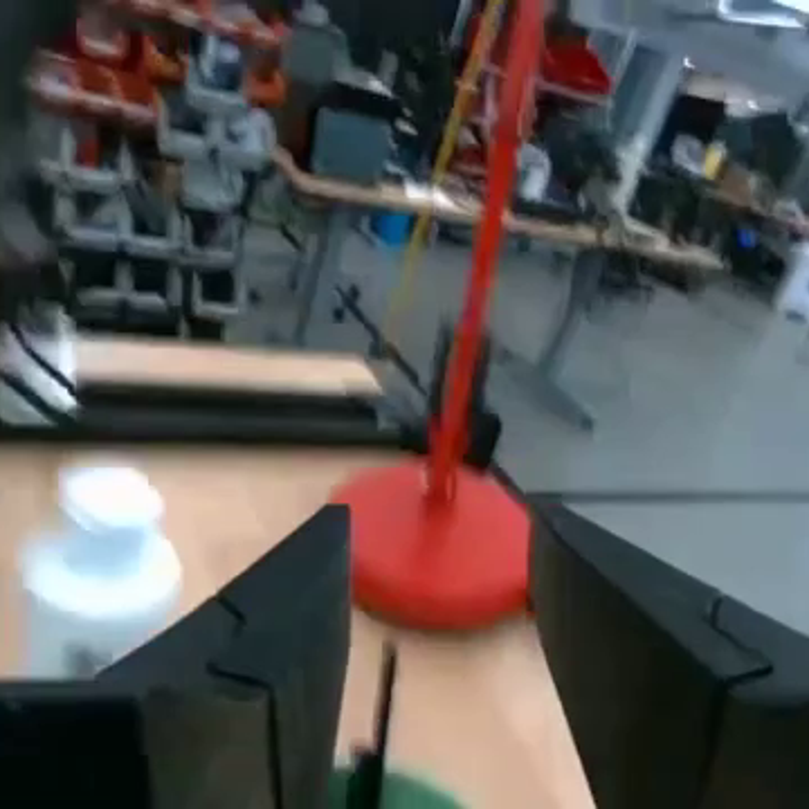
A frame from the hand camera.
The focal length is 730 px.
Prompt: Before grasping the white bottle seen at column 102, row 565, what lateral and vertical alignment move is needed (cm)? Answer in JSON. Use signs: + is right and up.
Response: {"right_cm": -9.1, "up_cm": -6.6}

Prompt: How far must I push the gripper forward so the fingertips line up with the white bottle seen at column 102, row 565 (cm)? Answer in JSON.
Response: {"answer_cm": 9.2}

